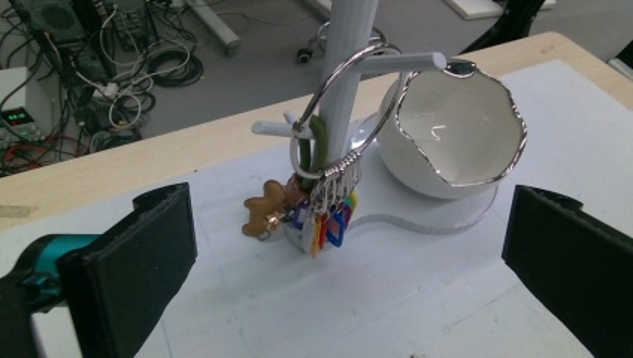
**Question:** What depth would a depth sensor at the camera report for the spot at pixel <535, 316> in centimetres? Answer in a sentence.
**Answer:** I'd estimate 28.9 centimetres.

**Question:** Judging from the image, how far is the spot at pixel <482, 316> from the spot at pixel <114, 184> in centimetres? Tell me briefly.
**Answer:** 38.5 centimetres or so.

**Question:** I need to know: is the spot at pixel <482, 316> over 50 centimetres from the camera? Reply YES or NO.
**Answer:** NO

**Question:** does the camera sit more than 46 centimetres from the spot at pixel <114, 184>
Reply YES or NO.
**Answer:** NO

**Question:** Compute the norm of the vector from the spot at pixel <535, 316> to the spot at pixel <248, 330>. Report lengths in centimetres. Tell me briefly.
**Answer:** Roughly 25.3 centimetres.

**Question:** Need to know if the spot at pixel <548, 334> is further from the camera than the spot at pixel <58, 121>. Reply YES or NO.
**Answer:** NO

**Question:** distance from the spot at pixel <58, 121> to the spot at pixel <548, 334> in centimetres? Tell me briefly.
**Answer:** ~146.8 centimetres

